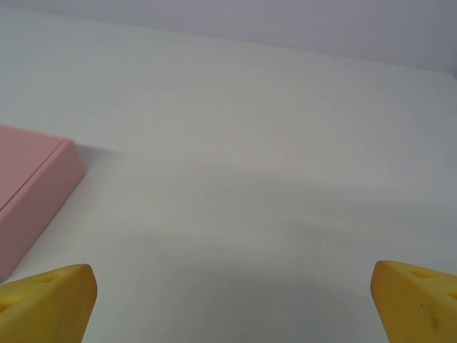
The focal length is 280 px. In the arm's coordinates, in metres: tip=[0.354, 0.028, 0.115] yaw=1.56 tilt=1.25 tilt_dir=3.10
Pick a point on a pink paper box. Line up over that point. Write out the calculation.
Pink paper box: at (41, 166)
Going straight down, the gripper lands: below the picture
Error right in the picture ≈ -0.128 m
Error up in the picture ≈ 0.098 m
Picture right, in the arm's axes = (cos(yaw), sin(yaw)) = (cos(1.56), sin(1.56)) = (0.011, 1.000)
Picture up, in the arm's axes = (-sin(yaw), cos(yaw)) = (-1.000, 0.011)
Move = error right × picture right + error up × picture up = -0.128 × (0.011, 1.000) + 0.098 × (-1.000, 0.011) = (-0.099, -0.127) m
Target = tip + move = (0.354, 0.028) + (-0.099, -0.127) = (0.255, -0.099) m
Distance to move = √((-0.099)² + (-0.127)²) = 0.161 m
Lined up before the move (within 0.02 m)? 0.161 ≥ 0.02, so no
